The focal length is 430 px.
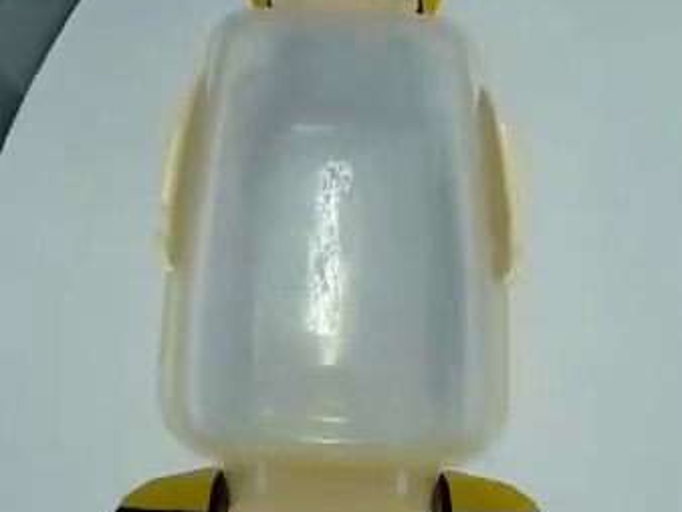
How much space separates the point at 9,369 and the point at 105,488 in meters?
0.095

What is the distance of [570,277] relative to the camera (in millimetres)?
219

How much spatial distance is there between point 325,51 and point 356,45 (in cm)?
1.9

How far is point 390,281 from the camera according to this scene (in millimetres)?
190

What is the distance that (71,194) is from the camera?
0.227 metres

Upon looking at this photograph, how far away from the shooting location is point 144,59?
0.857 ft

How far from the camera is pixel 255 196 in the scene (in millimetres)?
203

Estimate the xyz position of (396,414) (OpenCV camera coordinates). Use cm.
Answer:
(2.4, 6.6, 16.8)

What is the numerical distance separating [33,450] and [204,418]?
4.93 inches

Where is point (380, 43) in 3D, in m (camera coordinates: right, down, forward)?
(0.025, -0.130, 0.236)

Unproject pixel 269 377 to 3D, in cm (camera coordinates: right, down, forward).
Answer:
(-3.0, 5.2, 17.3)

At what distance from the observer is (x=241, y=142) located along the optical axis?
213mm

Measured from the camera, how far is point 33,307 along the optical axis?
20.4 centimetres

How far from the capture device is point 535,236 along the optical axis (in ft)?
0.741

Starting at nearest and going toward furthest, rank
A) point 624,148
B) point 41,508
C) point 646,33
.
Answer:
point 41,508 → point 624,148 → point 646,33

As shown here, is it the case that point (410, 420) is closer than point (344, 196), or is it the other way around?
point (410, 420)

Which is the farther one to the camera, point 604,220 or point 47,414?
point 604,220

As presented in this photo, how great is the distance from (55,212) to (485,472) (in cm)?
28.9

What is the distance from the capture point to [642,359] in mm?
204

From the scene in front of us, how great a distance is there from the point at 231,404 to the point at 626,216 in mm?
259

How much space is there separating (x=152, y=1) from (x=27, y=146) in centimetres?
15.8

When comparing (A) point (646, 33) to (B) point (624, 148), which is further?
(A) point (646, 33)

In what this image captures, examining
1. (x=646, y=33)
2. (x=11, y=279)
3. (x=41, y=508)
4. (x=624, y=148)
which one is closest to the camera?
(x=41, y=508)
